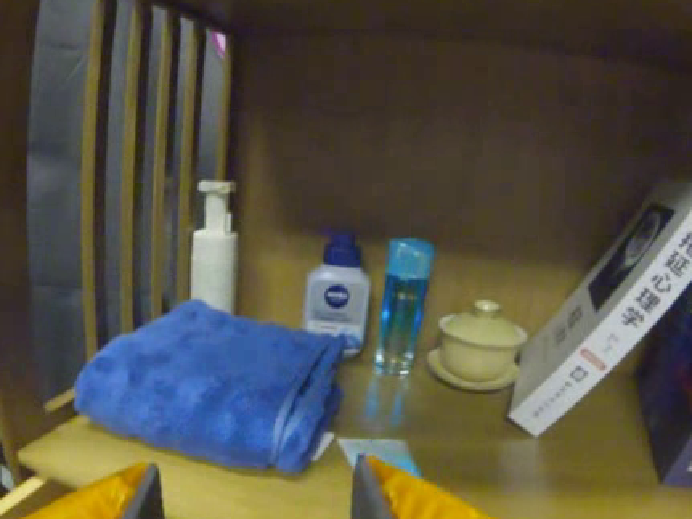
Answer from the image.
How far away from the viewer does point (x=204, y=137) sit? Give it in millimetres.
520 mm or so.
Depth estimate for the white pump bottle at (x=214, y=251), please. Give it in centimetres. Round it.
Estimated at 48 cm.
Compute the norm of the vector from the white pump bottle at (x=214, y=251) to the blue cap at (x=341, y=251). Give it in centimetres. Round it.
Roughly 12 cm.
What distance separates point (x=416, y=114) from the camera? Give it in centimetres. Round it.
Estimated at 51 cm.
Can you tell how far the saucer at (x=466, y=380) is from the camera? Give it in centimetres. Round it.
45 cm.
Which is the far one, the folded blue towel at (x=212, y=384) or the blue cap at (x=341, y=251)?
The more distant is the blue cap.
